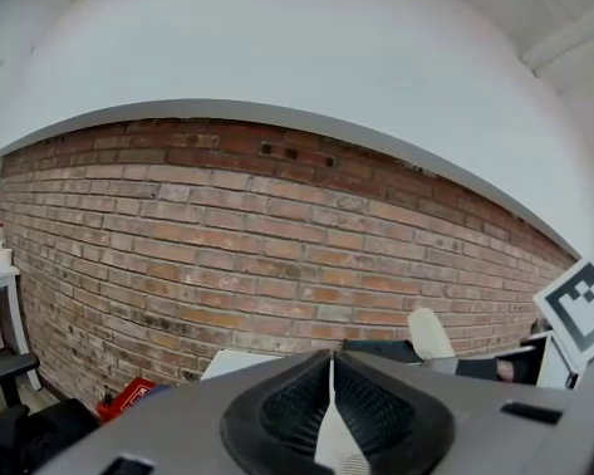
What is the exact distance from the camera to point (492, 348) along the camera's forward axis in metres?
0.555

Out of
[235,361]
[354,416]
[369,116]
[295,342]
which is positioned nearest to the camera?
[354,416]

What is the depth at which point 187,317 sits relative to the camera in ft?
1.789

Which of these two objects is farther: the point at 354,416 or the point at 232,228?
the point at 232,228

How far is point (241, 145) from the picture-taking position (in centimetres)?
57.4

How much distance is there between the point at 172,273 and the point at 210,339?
23.8 cm

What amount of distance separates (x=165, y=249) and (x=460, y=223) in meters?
1.053

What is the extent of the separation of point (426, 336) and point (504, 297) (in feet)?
3.221

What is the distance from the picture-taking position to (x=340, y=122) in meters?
0.446

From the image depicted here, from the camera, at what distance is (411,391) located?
0.048 meters

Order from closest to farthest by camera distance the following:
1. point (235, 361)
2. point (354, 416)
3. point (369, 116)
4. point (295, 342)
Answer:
point (354, 416) → point (369, 116) → point (235, 361) → point (295, 342)

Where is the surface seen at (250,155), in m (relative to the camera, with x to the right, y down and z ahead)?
(-0.147, -0.253, 0.573)

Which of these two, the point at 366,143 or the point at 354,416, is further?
the point at 366,143

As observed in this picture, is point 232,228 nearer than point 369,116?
No

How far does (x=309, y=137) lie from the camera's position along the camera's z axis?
57.8 cm

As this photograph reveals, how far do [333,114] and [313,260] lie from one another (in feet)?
1.318

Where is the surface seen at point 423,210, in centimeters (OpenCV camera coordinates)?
(44.1, -10.6, 57.6)

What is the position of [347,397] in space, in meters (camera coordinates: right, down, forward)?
(0.025, 0.089, 0.081)

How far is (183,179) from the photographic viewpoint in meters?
0.568

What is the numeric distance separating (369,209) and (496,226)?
670mm

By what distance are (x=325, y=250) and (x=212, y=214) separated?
356mm

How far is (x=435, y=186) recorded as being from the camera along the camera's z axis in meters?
0.581

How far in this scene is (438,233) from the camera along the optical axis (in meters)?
0.574
